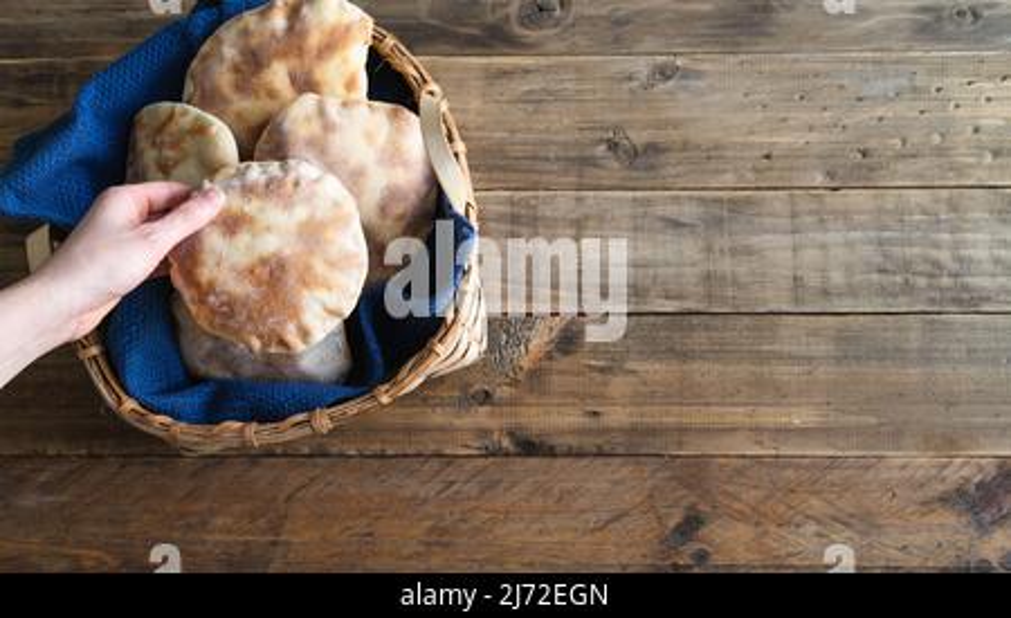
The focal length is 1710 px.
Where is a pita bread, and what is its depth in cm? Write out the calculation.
Pixel: (275, 259)
Opposite edges: (216, 335), (335, 178)
Apparent size = sqrt((335 - 216)^2 + (335 - 178)^2) = 197 px
Real size ≈ 15.2 cm
Distance from the camera = focal length * real size / apparent size = 1710 * 15.2 / 197 = 131.9 cm
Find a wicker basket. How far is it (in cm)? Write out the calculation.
Pixel: (410, 378)
Opposite edges: (167, 441), (472, 189)
Apparent size = sqrt((472 - 167)^2 + (441 - 189)^2) = 396 px
Real size ≈ 31.3 cm
Distance from the camera = focal length * real size / apparent size = 1710 * 31.3 / 396 = 135.2 cm
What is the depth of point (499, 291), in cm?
156.4
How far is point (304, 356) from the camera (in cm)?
135.8
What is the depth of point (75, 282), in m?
1.27
